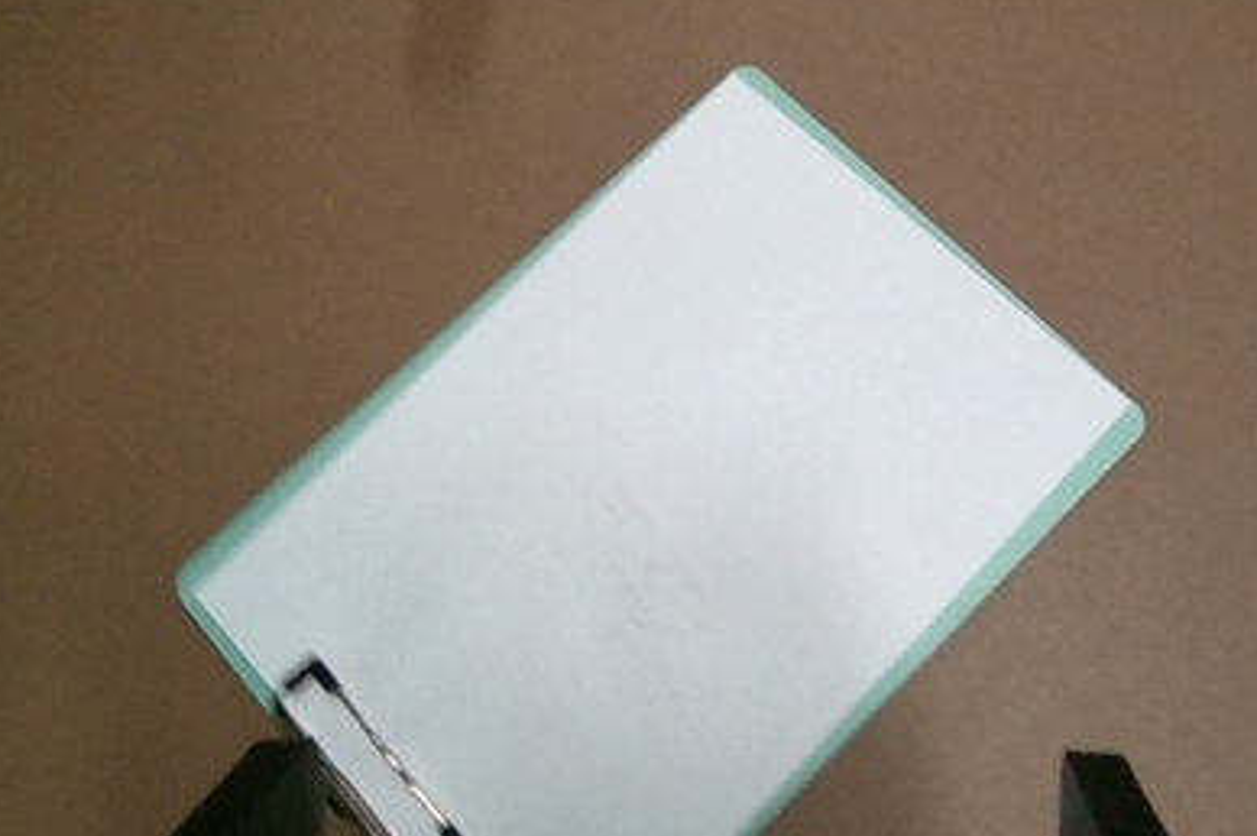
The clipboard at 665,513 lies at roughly 47.0 centimeters from the camera.
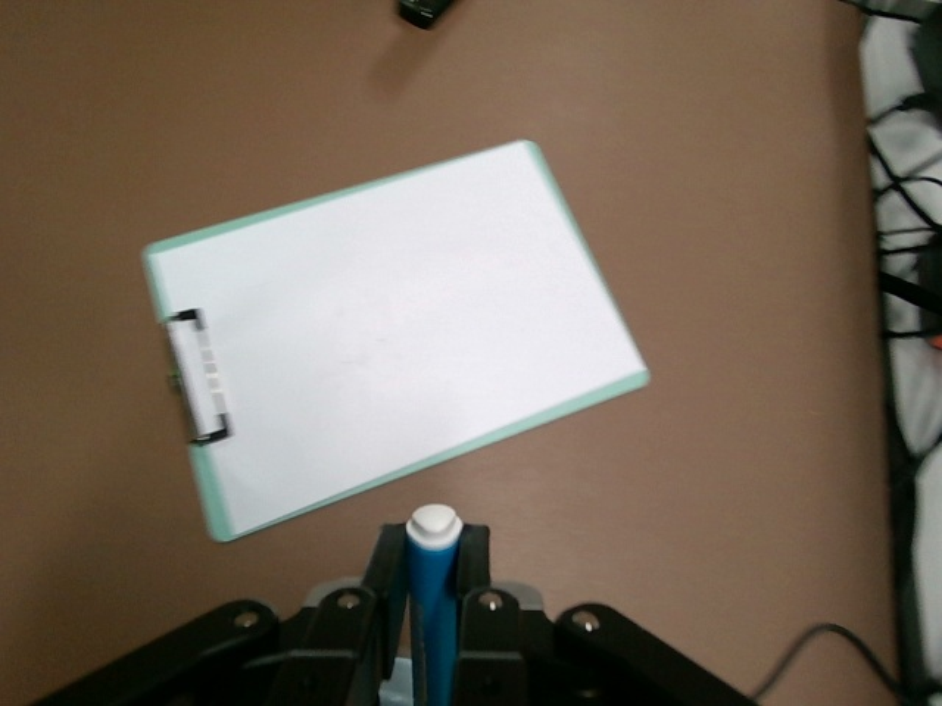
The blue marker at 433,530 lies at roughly 14.7 centimeters from the camera.
